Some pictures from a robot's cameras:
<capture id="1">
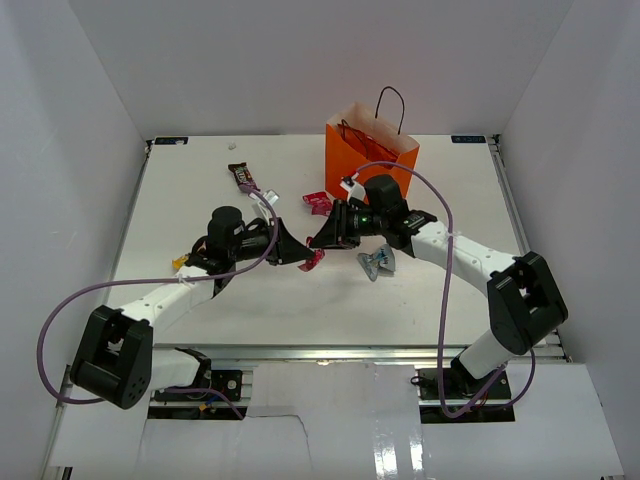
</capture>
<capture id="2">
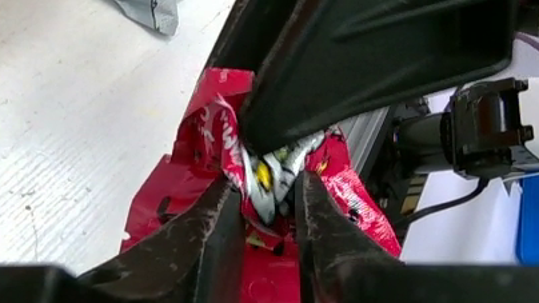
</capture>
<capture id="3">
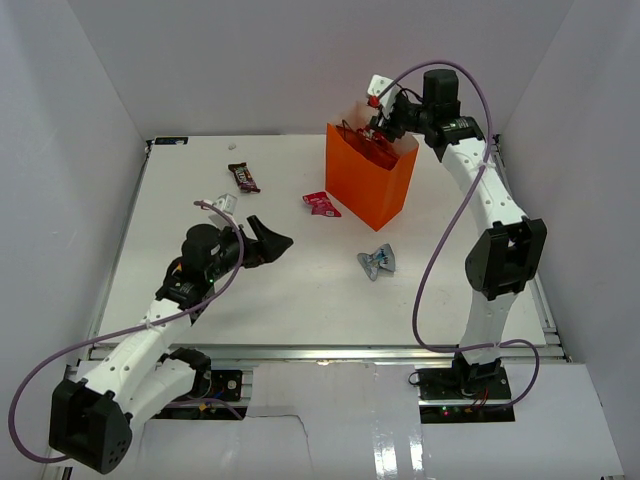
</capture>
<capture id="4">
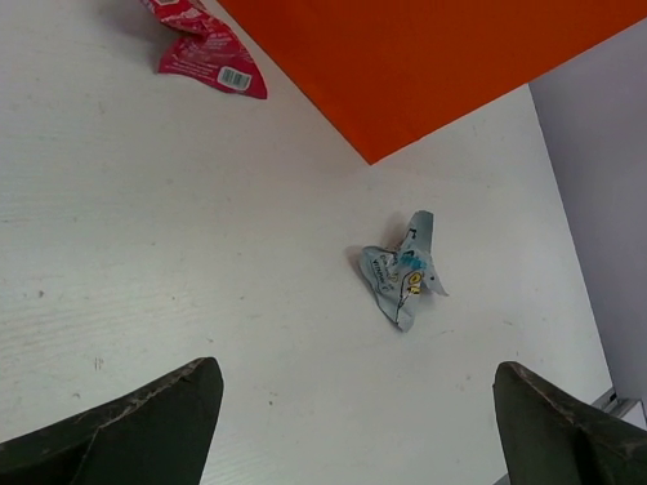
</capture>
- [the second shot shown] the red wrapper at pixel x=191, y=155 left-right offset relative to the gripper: Left: 21 millimeters.
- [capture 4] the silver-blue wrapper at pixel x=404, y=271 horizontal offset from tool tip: Right: 30 millimeters.
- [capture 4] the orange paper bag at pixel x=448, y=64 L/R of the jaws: Right.
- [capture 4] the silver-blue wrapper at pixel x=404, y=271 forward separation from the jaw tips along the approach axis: 221 millimeters.
